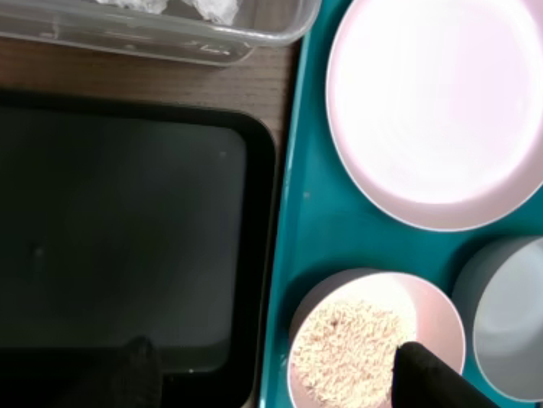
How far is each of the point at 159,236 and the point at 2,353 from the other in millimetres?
120

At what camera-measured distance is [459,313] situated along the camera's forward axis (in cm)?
33.0

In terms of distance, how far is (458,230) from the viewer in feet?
1.13

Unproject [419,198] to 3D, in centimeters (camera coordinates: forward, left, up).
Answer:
(32.8, -10.4, 0.4)

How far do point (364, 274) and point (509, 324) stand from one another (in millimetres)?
146

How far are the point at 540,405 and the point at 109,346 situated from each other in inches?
13.58

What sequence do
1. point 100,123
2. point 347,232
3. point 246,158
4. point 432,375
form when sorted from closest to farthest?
point 432,375
point 100,123
point 246,158
point 347,232

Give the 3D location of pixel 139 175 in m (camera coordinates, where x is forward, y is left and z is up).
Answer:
(0.292, 0.082, 0.018)

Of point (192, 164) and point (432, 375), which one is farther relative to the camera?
point (192, 164)

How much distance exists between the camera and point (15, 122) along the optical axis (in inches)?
10.73

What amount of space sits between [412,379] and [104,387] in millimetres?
52

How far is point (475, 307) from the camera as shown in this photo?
0.31 metres

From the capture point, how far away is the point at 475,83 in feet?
1.06

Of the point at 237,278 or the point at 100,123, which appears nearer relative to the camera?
the point at 100,123

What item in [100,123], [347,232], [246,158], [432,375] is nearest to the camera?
[432,375]

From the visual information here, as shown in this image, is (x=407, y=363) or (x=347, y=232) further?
(x=347, y=232)

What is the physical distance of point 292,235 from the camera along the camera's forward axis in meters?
0.32

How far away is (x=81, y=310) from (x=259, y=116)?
16.6 centimetres

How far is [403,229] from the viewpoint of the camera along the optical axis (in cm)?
33.3

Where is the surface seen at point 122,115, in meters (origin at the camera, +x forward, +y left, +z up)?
(0.282, 0.090, 0.053)

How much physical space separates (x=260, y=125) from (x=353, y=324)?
0.15 m

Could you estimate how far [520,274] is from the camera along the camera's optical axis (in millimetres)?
352

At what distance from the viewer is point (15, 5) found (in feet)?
0.59
